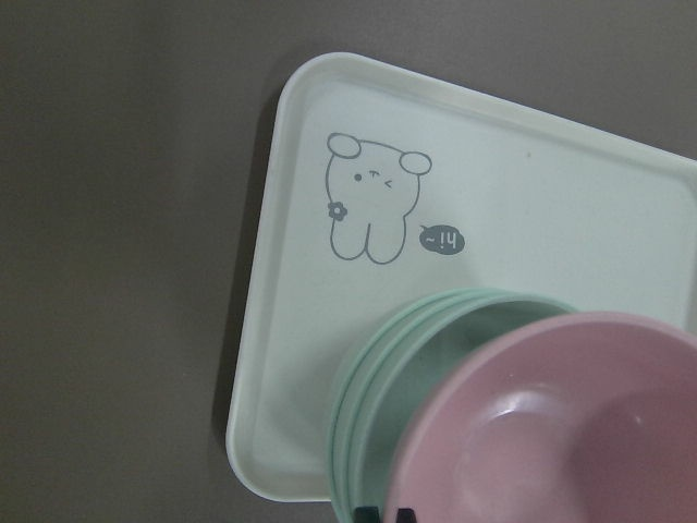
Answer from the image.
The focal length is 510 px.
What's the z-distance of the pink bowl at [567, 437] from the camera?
22.0 cm
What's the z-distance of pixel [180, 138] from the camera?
23.5 cm
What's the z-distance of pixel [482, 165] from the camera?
28.7 cm
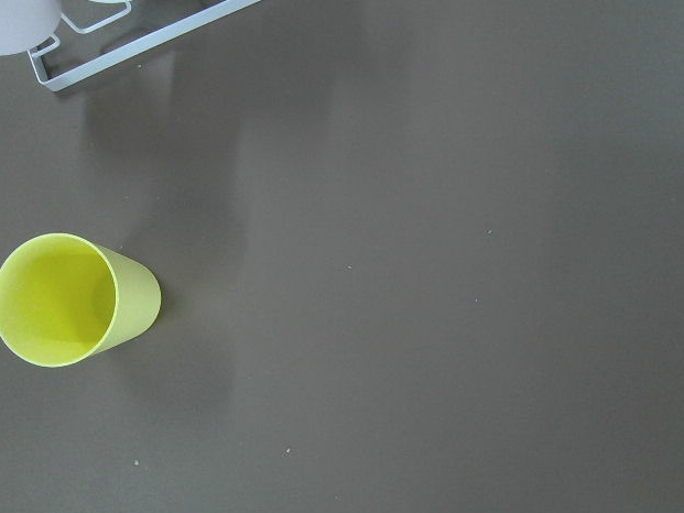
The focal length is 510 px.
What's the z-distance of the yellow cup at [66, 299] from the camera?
34.2 cm
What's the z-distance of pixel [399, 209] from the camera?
36.1 cm
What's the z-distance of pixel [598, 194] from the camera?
35.2 cm
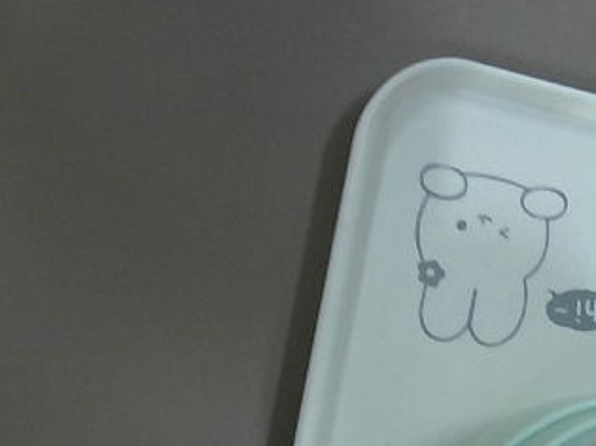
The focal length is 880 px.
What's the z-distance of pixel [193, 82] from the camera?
29.3 cm
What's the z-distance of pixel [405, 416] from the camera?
31.2 cm
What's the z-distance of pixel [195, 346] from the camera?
29.6 cm
